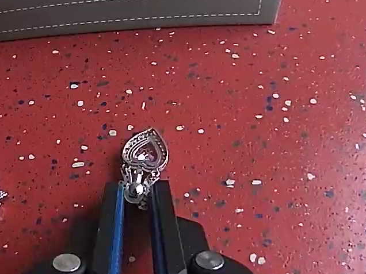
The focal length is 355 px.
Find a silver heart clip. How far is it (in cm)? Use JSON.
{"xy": [144, 158], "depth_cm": 14.1}
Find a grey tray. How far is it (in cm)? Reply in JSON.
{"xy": [62, 26], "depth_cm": 19.1}
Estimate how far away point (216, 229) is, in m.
0.121
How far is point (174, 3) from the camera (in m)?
0.176
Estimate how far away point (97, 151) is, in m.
0.148
